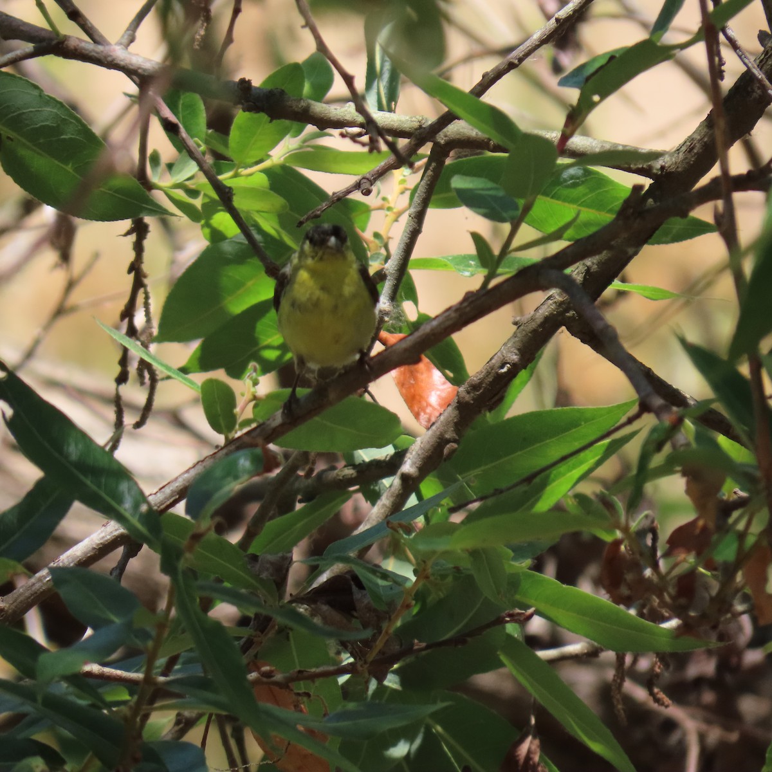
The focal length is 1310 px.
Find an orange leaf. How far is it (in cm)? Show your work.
Location: (421, 386)
Edge pixels: (383, 332), (439, 413)
Size in the image = √((439 − 383)² + (413 − 332)²) = 98 px
Actual size ≈ 5.0 cm
Distance from the camera = focal length × actual size ÷ size in the image = 1310 × 5.0 ÷ 98 = 66.8 cm
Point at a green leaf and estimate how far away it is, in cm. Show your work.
Location: (566, 199)
Edge pixels: (441, 176), (714, 229)
Size in the image = √((714 − 441)² + (229 − 176)²) = 278 px
Actual size ≈ 13.1 cm
Distance from the camera = focal length × actual size ÷ size in the image = 1310 × 13.1 ÷ 278 = 61.7 cm
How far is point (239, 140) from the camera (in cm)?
63.8
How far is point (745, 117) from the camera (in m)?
0.599
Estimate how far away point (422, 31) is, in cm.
40.9
